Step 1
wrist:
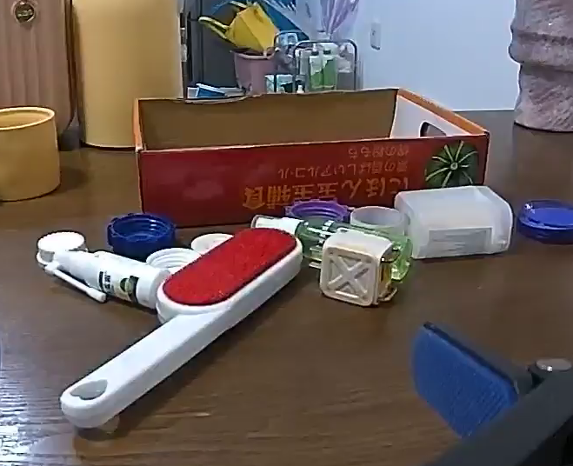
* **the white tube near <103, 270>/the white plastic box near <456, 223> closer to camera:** The white tube
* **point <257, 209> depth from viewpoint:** 22.5 in
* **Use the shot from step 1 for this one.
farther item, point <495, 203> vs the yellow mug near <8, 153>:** The yellow mug near <8, 153>
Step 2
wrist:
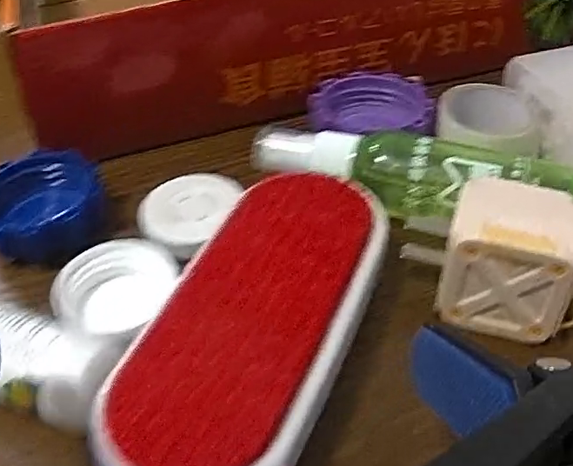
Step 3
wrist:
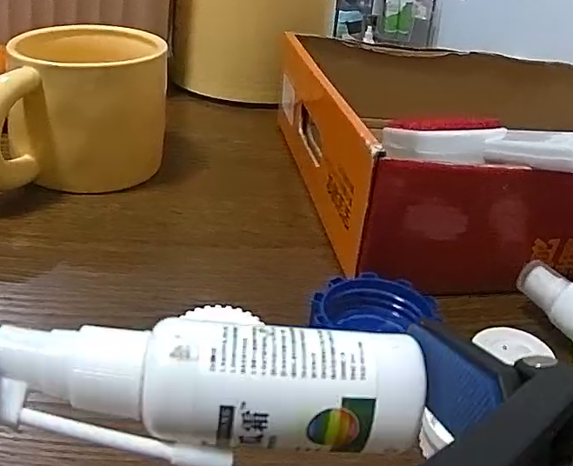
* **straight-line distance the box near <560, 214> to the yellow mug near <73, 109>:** 10.0 in
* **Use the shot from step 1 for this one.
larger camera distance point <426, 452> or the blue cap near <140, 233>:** The blue cap near <140, 233>
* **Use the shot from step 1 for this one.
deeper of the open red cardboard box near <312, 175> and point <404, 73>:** Point <404, 73>
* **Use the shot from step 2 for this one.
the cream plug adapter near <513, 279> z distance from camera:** 7.5 in
